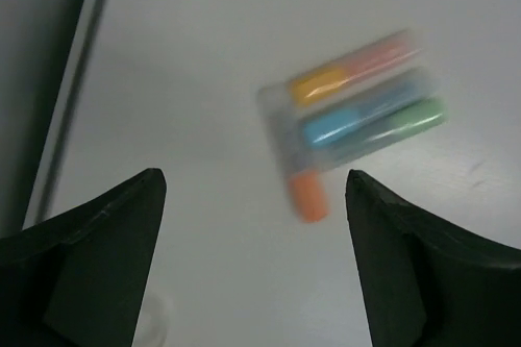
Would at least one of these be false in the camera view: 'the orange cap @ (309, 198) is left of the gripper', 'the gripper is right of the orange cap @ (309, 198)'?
Yes

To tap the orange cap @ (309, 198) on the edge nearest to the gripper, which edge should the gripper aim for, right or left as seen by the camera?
Left

